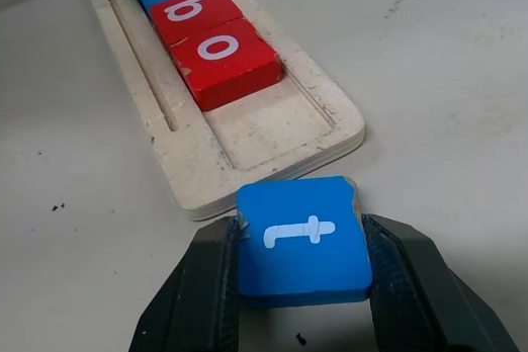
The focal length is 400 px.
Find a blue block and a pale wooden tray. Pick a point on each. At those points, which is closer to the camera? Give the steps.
Blue block: pixel (302, 245), depth ≈ 9.2 cm
Pale wooden tray: pixel (280, 133), depth ≈ 12.3 cm
Compare the depths: 9.2 < 12.3
Answer: blue block
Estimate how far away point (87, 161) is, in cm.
12.9
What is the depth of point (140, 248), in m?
0.108
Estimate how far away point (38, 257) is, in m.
0.111
